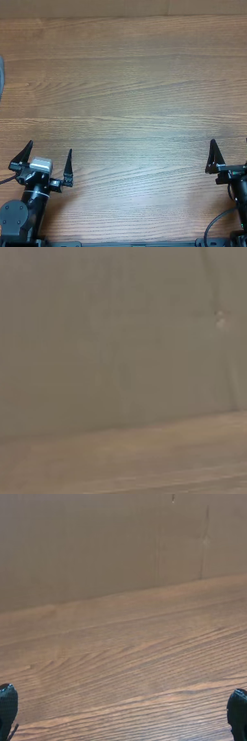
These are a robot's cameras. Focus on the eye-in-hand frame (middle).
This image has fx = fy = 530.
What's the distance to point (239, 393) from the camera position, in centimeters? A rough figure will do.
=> about 62 cm
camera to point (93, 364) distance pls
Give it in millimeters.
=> about 659 mm
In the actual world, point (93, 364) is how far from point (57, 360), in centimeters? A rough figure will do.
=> about 4 cm
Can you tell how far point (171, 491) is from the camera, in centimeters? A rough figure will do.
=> about 50 cm
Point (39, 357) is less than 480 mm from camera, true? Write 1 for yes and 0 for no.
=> 0
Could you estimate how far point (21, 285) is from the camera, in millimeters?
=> about 647 mm
